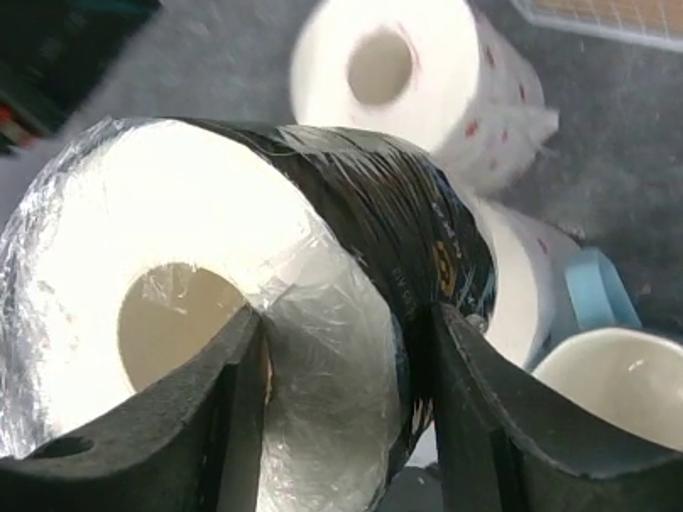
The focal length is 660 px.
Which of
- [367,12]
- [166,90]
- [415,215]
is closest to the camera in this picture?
[415,215]

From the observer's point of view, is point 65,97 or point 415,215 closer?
point 415,215

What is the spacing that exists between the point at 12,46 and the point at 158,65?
345 mm

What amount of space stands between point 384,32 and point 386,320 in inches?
9.33

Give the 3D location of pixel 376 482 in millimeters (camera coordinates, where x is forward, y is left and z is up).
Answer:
(135, -7, -46)

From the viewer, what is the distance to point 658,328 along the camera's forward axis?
0.353 meters

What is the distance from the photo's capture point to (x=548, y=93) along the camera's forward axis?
1.297 ft

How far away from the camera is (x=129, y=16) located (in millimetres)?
293

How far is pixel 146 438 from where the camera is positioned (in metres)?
0.079

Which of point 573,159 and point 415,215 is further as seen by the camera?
point 573,159

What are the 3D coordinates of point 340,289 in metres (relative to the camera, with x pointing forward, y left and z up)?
(0.127, 0.000, -0.006)

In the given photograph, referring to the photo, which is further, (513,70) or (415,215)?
(513,70)

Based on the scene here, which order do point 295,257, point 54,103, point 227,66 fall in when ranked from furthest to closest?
point 227,66
point 54,103
point 295,257

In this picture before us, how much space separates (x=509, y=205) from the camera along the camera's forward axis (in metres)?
0.404

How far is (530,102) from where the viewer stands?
36.7cm

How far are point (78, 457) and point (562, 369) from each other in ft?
0.784

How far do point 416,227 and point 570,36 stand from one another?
29.3 centimetres

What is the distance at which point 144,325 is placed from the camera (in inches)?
5.75

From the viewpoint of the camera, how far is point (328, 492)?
0.136 meters

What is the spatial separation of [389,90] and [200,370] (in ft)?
0.811

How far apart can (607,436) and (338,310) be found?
60 mm

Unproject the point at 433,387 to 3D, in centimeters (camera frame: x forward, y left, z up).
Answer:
(13.2, -1.8, -2.6)

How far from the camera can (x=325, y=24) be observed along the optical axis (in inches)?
13.64
